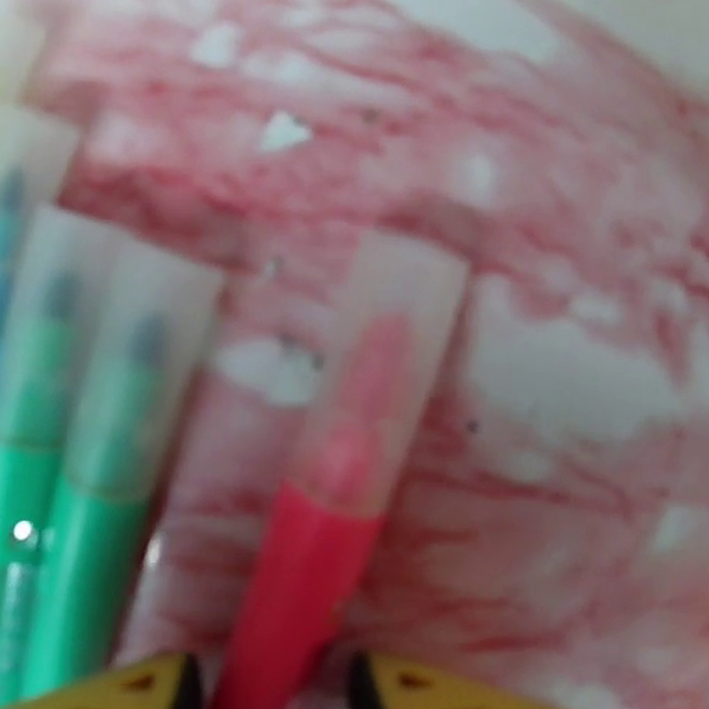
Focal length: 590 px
Input: Need depth of the blue pen at (x=27, y=151) from the camera.
A. 4.6 cm B. 7.9 cm C. 23.1 cm D. 13.5 cm
Output: B. 7.9 cm
Input: From this photo, how wide is the translucent cap at (x=403, y=295)?
Output: 1.5 cm.
Input: How long is the translucent cap at (x=403, y=295), as best you can tell?
A. 2.3 cm B. 3.9 cm
Output: B. 3.9 cm
Input: What depth does the camera see the translucent cap at (x=403, y=295) at?
A. 7.6 cm B. 26.0 cm C. 11.5 cm D. 17.3 cm
Output: A. 7.6 cm
